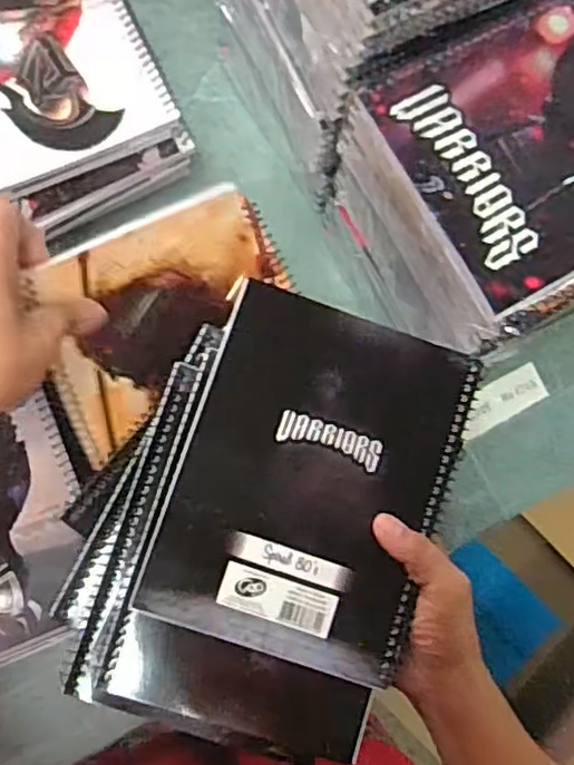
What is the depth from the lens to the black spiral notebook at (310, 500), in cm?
39.5
